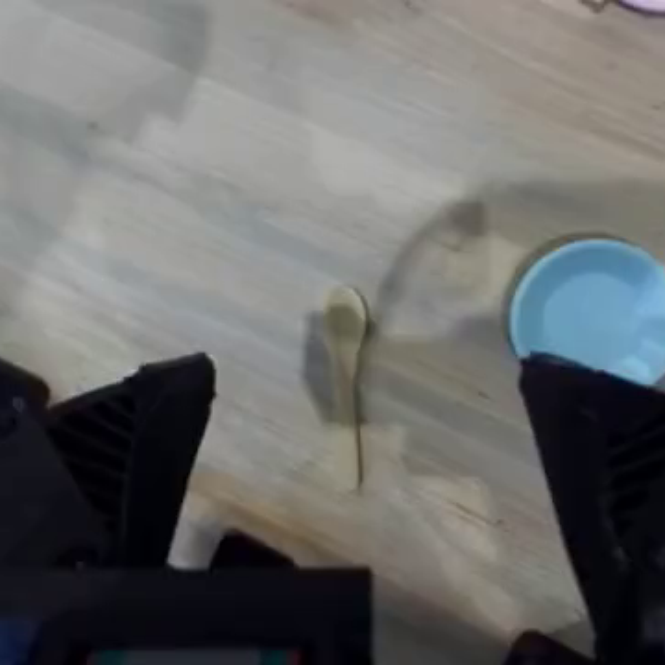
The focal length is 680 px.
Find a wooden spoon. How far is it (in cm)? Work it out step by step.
Location: (346, 313)
Opposite edges: (346, 287), (346, 488)
Size in the image = 488 - 287 = 201 px
Physical size: about 11.1 cm
Depth = focal length * physical size / size in the image = 680 * 11.1 / 201 = 37.6 cm
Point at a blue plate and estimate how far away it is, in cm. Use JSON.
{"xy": [597, 307], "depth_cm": 32.5}
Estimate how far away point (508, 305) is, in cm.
33.8
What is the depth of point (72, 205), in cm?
37.2
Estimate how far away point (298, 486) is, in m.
0.377
